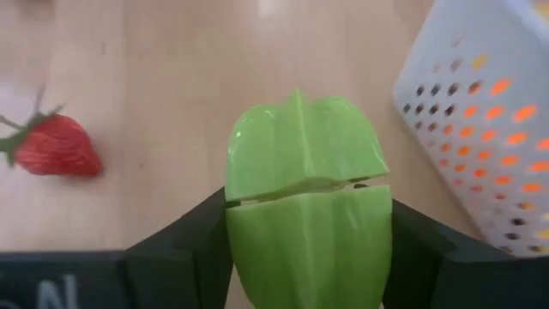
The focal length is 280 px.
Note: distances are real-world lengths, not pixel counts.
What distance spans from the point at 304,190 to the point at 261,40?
0.137 metres

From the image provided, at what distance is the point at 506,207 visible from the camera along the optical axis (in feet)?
0.380

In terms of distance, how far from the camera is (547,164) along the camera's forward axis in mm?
92

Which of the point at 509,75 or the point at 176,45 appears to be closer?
the point at 509,75

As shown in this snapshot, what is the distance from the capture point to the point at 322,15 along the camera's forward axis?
0.630 feet

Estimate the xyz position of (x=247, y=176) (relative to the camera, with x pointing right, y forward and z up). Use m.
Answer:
(-0.008, 0.084, -0.007)

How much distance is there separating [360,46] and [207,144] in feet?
0.386

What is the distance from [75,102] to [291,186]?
0.161 metres

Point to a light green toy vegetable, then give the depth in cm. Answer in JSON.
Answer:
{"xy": [305, 214], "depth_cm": 7.4}

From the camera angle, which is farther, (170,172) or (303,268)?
(170,172)

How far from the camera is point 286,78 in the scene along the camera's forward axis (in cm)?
17.3

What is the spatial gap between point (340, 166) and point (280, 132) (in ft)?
0.068

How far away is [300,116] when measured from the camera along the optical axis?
0.084 meters

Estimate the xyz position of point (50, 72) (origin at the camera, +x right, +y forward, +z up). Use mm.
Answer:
(-144, 177, 51)

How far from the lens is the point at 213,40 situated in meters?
0.185

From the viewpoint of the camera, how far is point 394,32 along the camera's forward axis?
18.6 centimetres

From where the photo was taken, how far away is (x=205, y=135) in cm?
16.0
